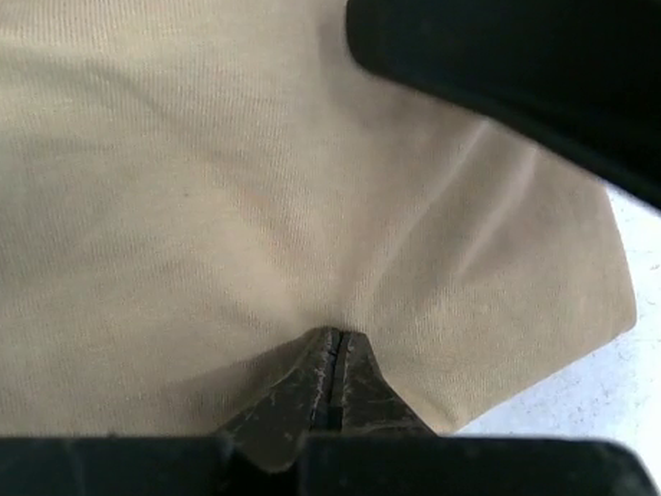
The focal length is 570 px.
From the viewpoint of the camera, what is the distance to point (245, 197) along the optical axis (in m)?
0.14

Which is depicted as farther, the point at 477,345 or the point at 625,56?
the point at 477,345

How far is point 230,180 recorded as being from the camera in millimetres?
134

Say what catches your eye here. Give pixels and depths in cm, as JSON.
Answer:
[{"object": "tan cloth", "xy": [131, 217], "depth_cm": 12.4}]

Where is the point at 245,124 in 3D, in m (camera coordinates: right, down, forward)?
(-0.019, -0.028, 0.132)

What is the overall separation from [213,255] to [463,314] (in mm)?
72

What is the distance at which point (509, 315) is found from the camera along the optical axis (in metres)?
0.17

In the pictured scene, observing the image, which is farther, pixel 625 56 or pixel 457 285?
pixel 457 285

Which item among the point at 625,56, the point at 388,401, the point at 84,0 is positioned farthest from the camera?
the point at 84,0

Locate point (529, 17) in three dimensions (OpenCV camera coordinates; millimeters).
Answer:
(28, -32, 79)

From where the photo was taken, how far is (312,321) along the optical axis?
0.14 m

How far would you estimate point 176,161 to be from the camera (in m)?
0.13

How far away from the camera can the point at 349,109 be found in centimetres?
14.5

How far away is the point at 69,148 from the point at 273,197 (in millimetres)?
45

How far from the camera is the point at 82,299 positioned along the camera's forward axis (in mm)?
122

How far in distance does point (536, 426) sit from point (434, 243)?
0.265 ft

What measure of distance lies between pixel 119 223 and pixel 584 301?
0.14m

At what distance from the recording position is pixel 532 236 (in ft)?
0.56
